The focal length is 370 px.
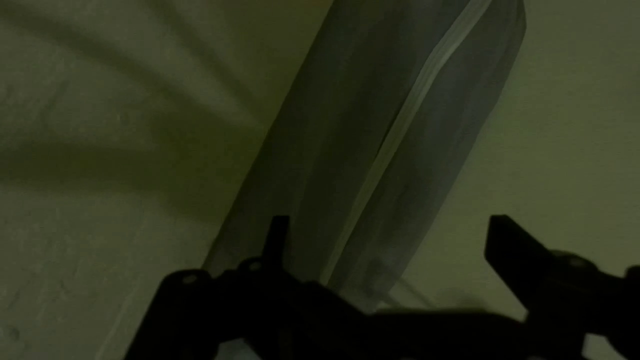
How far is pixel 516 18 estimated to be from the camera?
556 millimetres

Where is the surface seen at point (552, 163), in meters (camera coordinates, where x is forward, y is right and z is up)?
(0.580, 0.364, 0.028)

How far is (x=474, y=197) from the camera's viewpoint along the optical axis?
1.940 feet

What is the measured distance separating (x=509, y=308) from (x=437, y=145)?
262mm

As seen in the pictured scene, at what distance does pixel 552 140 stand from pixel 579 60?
0.161 meters

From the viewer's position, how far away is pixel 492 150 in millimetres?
610

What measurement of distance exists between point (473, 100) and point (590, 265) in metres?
0.441

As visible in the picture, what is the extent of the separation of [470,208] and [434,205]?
72 millimetres

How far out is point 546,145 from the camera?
1.945ft

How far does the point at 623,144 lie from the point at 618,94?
9.1 cm

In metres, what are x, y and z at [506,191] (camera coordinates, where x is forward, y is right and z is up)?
(0.582, 0.292, -0.016)

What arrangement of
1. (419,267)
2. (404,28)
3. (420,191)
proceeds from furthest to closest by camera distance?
(419,267) → (420,191) → (404,28)

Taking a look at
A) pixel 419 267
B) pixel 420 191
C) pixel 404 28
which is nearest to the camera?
pixel 404 28

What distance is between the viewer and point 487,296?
53.7 centimetres

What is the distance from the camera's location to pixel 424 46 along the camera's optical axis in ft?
1.301

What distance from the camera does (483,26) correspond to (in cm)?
46.0

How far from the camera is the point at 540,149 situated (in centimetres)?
59.3

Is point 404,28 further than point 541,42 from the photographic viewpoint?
No

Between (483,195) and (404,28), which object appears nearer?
(404,28)

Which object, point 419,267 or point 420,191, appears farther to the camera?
point 419,267

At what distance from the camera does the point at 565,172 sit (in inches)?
22.49

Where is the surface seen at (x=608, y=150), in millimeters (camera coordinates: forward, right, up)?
(568, 442, 49)

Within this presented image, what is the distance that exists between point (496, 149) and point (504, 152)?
1.3 centimetres
